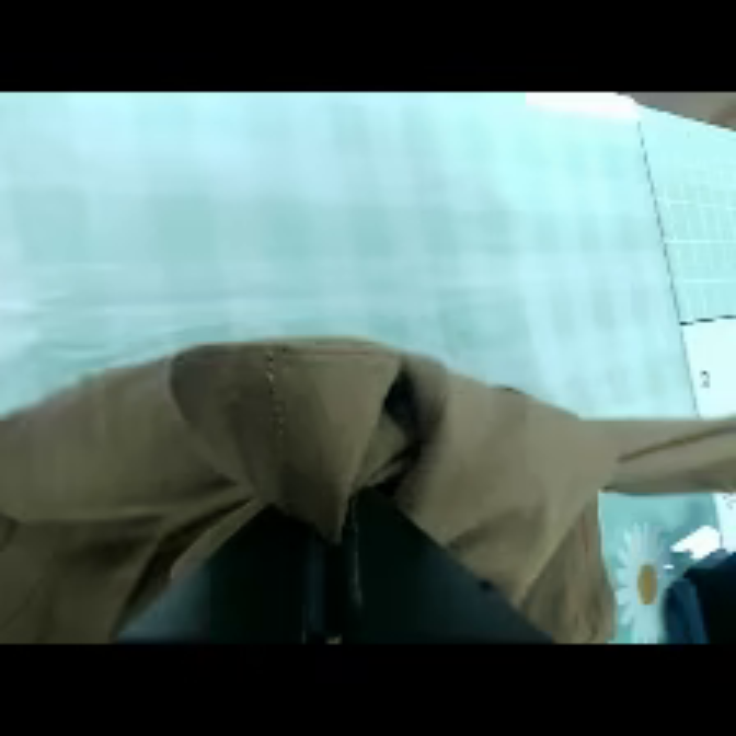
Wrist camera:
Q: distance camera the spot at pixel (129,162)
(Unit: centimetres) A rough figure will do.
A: 43
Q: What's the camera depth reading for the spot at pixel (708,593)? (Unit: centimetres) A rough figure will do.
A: 76
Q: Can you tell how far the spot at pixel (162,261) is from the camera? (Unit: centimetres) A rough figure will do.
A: 44
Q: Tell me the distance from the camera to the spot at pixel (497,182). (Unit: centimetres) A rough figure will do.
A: 67
